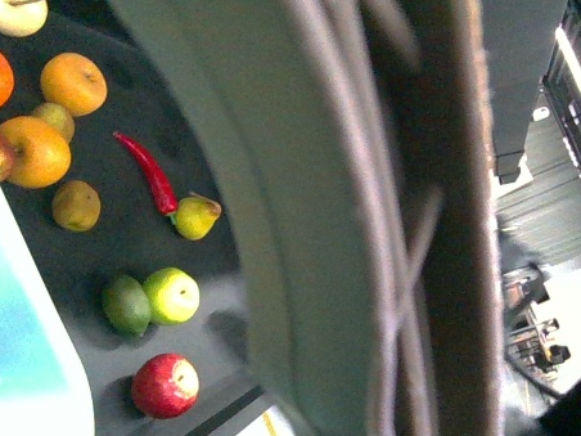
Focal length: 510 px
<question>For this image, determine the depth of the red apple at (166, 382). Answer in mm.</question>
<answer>600 mm.</answer>
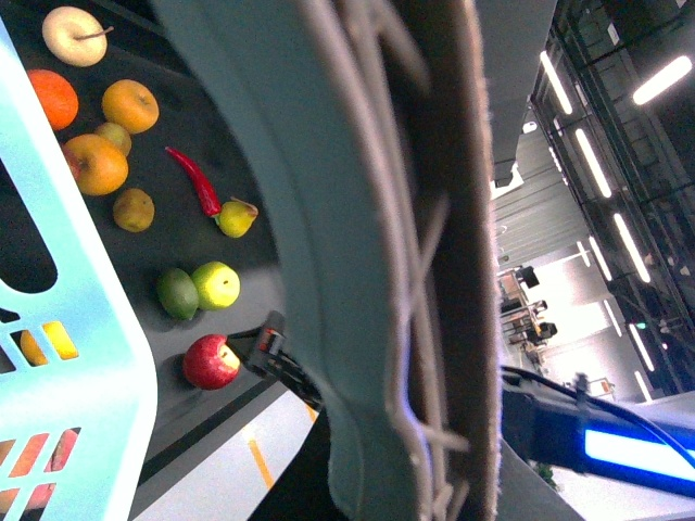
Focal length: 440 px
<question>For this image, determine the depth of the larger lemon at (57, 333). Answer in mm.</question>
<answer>233 mm.</answer>
